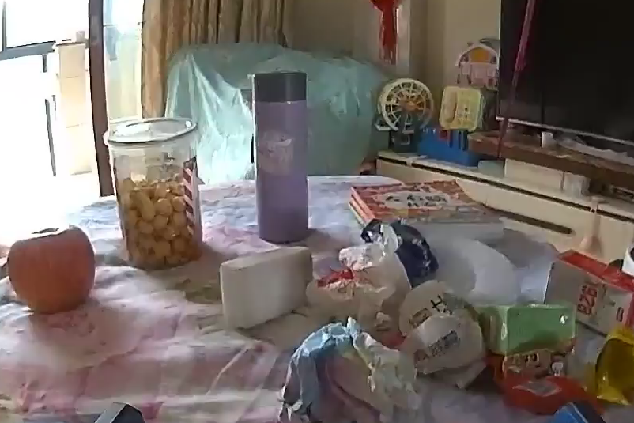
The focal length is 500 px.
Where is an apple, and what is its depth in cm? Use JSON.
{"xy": [47, 265], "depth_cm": 39.2}
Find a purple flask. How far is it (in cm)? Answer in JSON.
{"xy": [280, 108], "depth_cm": 50.8}
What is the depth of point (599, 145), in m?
1.572
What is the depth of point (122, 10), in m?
2.011
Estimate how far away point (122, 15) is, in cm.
201.6
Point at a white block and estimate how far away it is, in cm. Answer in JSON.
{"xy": [262, 286], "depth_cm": 39.6}
